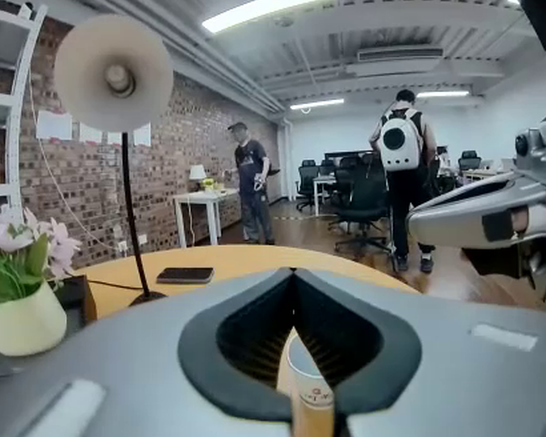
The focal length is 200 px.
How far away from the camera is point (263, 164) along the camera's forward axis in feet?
7.435

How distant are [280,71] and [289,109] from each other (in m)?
1.461

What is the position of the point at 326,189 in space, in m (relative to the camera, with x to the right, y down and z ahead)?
(1.262, -0.646, 4.561)

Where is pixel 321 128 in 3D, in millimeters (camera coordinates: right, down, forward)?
(1208, -2207, 4521)

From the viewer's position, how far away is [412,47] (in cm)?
181.1

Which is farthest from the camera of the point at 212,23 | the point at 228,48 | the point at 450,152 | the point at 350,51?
the point at 450,152

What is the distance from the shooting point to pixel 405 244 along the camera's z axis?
166.6cm

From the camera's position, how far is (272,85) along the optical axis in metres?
3.277

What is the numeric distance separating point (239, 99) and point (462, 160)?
174.01 inches

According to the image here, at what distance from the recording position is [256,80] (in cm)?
321.8

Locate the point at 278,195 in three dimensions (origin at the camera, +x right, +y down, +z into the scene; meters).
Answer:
(0.158, -0.627, 5.442)

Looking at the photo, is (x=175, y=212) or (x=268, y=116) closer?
(x=175, y=212)

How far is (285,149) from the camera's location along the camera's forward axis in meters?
5.035

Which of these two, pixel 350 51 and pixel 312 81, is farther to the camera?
pixel 312 81

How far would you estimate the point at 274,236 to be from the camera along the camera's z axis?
3.031 metres

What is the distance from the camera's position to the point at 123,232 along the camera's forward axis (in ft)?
5.652

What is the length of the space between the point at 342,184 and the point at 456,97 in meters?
3.935

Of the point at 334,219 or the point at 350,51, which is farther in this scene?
the point at 334,219

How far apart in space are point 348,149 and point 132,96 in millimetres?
4950

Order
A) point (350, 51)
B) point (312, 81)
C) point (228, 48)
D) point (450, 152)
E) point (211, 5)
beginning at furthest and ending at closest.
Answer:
point (450, 152)
point (312, 81)
point (350, 51)
point (228, 48)
point (211, 5)

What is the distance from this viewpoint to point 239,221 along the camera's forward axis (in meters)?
3.739

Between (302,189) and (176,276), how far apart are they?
4.051 m

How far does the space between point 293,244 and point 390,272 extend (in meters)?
1.278
